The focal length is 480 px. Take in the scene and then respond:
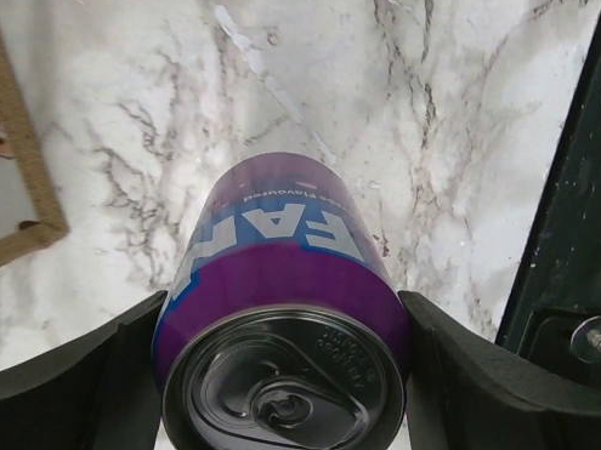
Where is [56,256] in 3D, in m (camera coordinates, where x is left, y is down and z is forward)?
(0.133, 0.017, 0.260)

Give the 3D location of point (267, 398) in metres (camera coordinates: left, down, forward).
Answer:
(0.007, 0.036, 0.098)

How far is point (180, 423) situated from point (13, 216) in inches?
8.88

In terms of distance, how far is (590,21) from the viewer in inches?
8.57

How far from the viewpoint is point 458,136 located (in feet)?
0.77

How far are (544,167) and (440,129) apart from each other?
58 mm

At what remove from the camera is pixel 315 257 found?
110 millimetres

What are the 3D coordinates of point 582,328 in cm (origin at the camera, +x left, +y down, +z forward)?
(-16.1, 5.9, 26.5)

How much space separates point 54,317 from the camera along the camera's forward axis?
0.27 metres

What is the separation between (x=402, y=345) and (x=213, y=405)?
0.06 metres

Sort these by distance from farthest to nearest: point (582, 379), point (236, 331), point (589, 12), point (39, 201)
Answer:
point (582, 379) > point (39, 201) > point (589, 12) > point (236, 331)

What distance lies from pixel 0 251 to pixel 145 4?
13.0 centimetres

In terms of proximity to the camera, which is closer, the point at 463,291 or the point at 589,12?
the point at 589,12

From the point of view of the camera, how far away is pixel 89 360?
0.310 feet

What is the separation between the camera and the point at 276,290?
0.10 meters

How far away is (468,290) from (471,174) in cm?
6.5

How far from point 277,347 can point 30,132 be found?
0.20 meters

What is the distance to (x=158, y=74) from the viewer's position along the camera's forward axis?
230 mm

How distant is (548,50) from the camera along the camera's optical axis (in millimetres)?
222

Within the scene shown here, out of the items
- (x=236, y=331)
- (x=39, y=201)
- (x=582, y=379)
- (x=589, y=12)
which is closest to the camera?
(x=236, y=331)

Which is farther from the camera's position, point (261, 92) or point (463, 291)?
point (463, 291)

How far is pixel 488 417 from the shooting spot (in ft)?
0.10

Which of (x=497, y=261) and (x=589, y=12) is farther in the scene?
(x=497, y=261)
